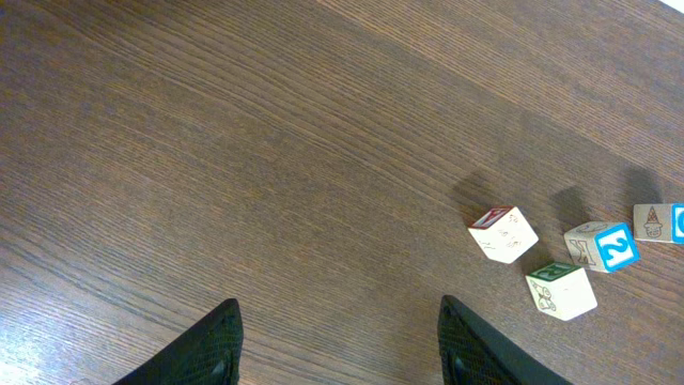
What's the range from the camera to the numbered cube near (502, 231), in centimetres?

24.9

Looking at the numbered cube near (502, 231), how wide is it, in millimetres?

37

